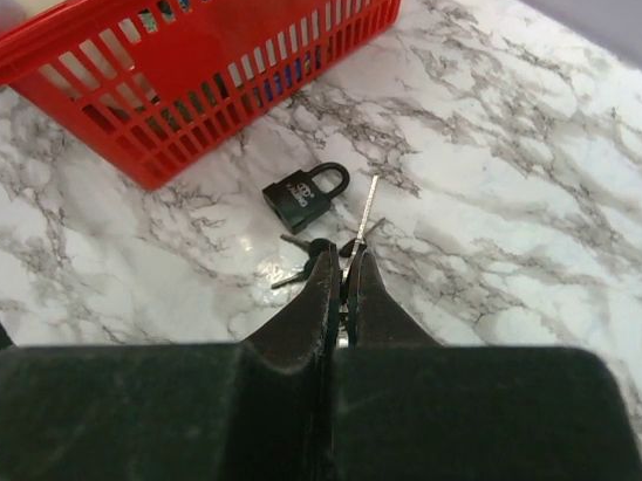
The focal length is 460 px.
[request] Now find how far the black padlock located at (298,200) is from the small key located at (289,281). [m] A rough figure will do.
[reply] I'd say 0.08 meters.
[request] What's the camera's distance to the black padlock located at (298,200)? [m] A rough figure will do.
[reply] Depth: 0.46 meters.
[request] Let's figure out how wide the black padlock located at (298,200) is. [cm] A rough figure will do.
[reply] Around 5 centimeters, I'd say.
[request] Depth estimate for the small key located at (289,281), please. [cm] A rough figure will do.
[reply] Roughly 45 centimeters.
